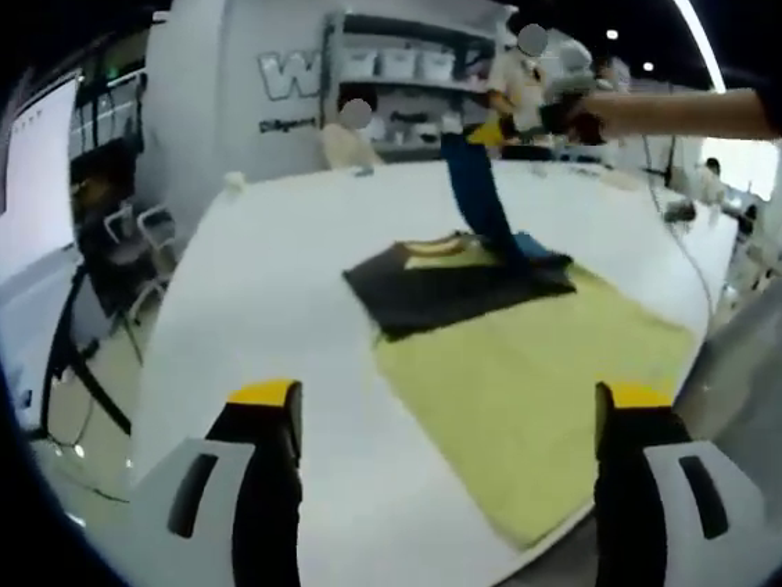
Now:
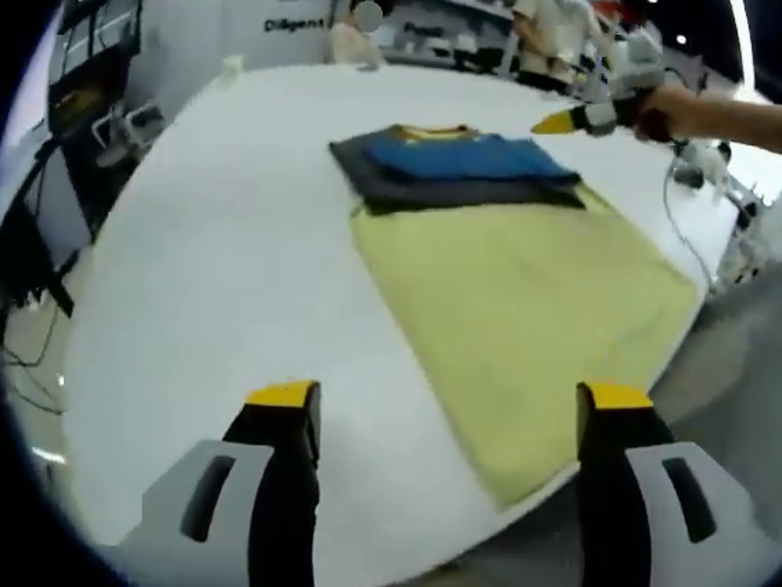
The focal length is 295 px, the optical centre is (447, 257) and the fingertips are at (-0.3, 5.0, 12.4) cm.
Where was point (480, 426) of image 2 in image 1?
[497, 493]
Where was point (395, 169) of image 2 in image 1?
[405, 294]
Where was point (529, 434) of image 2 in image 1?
[540, 493]
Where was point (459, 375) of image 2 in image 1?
[476, 461]
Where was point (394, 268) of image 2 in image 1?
[414, 387]
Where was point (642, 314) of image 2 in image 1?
[636, 376]
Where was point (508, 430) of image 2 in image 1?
[520, 493]
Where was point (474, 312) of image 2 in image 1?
[485, 411]
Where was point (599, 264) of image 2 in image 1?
[592, 343]
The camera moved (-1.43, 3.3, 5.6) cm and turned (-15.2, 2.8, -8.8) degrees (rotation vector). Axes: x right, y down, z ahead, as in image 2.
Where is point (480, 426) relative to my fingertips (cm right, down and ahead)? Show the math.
In image 1: (497, 493)
Lens distortion: too large to triangulate
Depth by eye ~ 14.5 cm
Right of the camera ~ 1.8 cm
Down from the camera ~ 9.5 cm
Offset = (right, down, depth) - fingertips = (1.8, 9.5, 14.5) - (-0.3, 5.0, 12.4) = (2.1, 4.5, 2.1) cm
Is that point where the fingertips would close? no
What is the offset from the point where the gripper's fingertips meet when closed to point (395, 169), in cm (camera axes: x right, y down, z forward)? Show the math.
In image 1: (405, 294)
Lens distortion: too large to triangulate
Depth by eye ~ 31.0 cm
Right of the camera ~ -5.7 cm
Down from the camera ~ -9.6 cm
Offset = (right, down, depth) - fingertips = (-5.7, -9.6, 31.0) - (-0.3, 5.0, 12.4) = (-5.4, -14.6, 18.6) cm
Is that point where the fingertips would close? no
